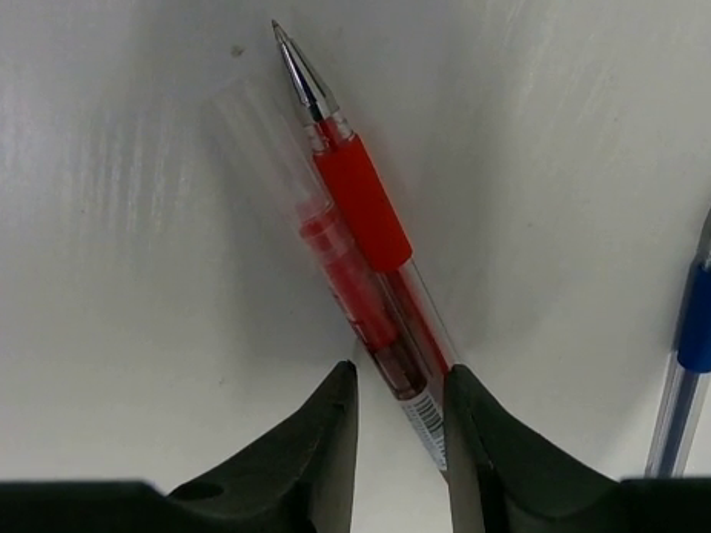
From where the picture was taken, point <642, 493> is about 3.4 cm away.
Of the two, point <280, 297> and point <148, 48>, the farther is point <280, 297>.
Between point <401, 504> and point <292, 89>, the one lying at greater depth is point <401, 504>.
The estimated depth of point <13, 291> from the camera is 14.2 cm.
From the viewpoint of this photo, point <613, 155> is 13.3 cm away.
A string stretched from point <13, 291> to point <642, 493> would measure 14.3 cm.
